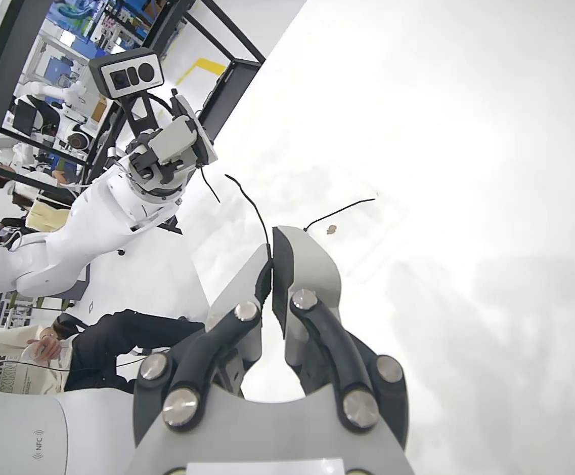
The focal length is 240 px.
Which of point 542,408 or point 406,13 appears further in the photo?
point 406,13

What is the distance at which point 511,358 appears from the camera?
0.579 ft

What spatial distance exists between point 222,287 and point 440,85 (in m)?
0.414

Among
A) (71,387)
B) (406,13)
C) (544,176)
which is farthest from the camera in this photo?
(71,387)

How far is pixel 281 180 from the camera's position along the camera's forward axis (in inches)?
15.36

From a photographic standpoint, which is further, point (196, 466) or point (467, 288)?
point (467, 288)

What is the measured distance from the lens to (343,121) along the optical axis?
0.345 metres

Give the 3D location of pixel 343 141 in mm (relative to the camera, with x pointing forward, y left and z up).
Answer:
(336, -79, 131)

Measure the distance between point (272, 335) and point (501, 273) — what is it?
0.253m

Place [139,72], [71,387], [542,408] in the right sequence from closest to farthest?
1. [542,408]
2. [139,72]
3. [71,387]

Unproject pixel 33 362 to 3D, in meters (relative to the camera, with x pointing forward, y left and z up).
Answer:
(0.799, 0.906, -0.449)

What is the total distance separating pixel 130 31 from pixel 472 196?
15.753ft

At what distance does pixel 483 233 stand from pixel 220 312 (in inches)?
9.17

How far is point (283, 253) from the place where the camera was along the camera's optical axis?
0.344 feet

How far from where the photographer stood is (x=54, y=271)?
0.429 metres

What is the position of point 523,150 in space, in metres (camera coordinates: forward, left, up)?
(0.203, -0.209, 0.076)

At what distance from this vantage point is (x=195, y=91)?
234.5 centimetres

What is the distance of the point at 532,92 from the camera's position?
0.678 ft

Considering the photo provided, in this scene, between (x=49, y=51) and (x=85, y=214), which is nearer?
(x=85, y=214)

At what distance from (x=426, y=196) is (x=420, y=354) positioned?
0.151 metres

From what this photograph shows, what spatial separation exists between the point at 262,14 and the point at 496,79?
8.398ft

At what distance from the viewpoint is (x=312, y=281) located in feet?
0.296

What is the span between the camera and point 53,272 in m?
0.428
